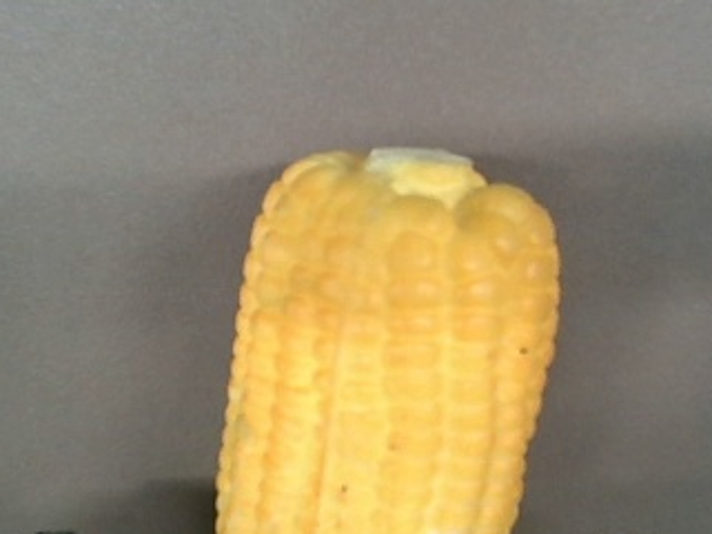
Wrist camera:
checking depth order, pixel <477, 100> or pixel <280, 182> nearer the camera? Pixel <280, 182>
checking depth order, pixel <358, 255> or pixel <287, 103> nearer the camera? Pixel <358, 255>
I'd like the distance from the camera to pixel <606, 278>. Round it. 16 cm
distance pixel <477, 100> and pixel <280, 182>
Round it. 5 cm
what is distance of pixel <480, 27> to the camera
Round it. 15 cm
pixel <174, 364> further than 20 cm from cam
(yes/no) No
